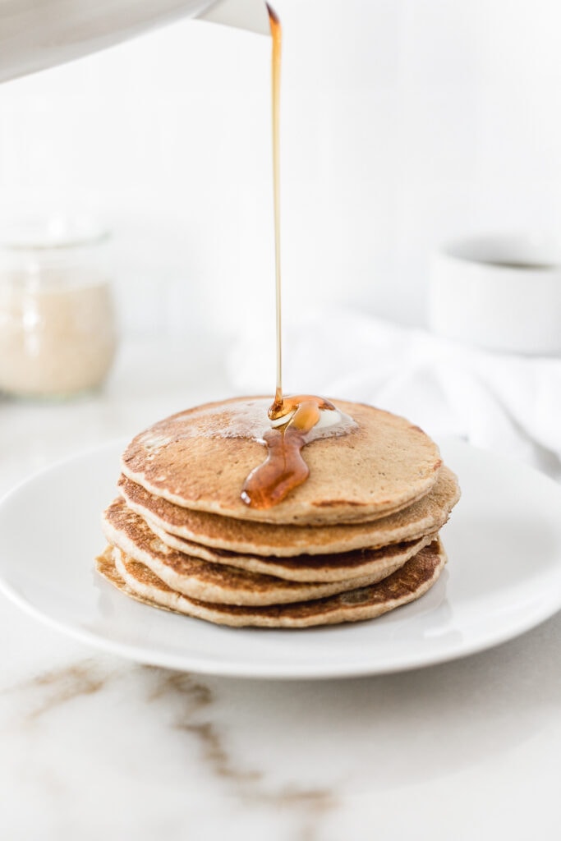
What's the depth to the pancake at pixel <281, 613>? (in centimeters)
52.4

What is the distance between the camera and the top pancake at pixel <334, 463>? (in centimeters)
55.0

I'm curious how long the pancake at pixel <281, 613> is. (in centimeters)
11.7

